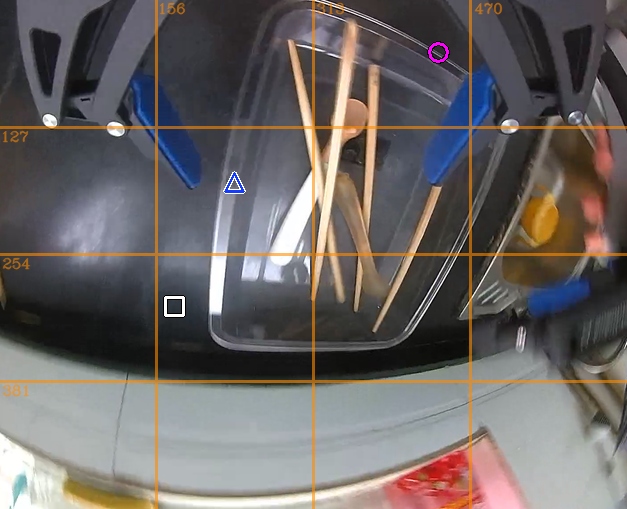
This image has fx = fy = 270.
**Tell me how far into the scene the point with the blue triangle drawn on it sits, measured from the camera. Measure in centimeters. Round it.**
16 cm

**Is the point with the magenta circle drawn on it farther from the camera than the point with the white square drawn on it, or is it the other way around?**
The point with the white square drawn on it

